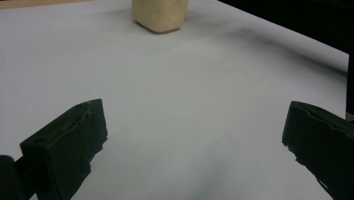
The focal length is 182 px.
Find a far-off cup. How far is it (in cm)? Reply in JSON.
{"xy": [160, 14], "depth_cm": 30.4}
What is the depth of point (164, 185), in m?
0.142
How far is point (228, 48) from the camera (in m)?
0.346
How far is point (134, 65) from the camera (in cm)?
24.9
